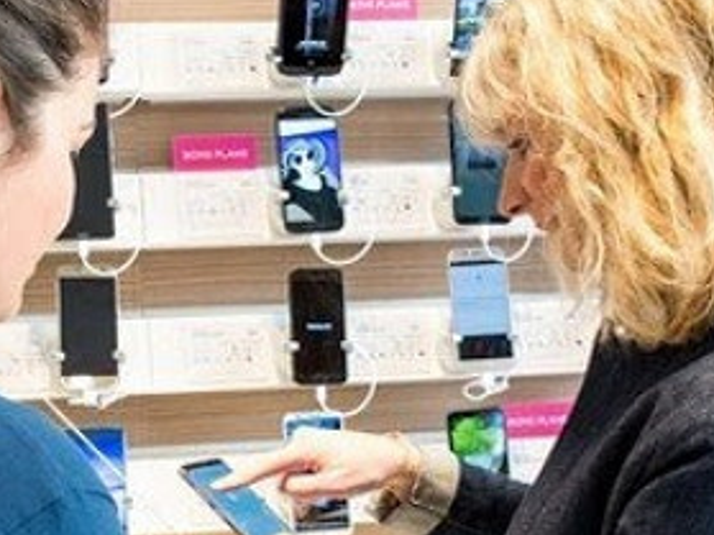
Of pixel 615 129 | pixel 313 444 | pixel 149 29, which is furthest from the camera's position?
pixel 149 29

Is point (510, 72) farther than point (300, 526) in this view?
No

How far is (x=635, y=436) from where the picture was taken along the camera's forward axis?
3.21 ft

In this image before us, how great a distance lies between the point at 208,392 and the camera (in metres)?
1.94

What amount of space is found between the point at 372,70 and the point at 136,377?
0.57 metres

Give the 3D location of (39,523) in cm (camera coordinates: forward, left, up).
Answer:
(57, 14, -12)

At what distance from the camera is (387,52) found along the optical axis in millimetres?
1895

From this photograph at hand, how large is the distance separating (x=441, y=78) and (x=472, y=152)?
0.13 meters

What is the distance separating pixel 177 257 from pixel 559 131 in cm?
100

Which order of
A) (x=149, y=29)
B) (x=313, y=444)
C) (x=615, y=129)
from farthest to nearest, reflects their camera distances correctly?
(x=149, y=29) → (x=313, y=444) → (x=615, y=129)

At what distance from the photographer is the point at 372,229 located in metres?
1.89

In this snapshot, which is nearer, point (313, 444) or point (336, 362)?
point (313, 444)

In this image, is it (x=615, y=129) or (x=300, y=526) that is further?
(x=300, y=526)

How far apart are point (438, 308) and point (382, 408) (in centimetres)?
19

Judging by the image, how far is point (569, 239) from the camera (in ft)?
3.49

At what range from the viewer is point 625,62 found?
992 millimetres

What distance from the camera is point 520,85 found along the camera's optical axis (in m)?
1.04

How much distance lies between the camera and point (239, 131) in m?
1.91

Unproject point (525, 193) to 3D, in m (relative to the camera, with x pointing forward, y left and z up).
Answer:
(1.13, -0.15, 0.07)

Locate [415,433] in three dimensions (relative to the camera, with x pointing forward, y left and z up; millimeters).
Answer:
(2020, -91, -262)

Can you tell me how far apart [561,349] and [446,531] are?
0.65 meters

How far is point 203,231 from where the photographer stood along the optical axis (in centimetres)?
184

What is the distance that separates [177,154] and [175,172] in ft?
0.10
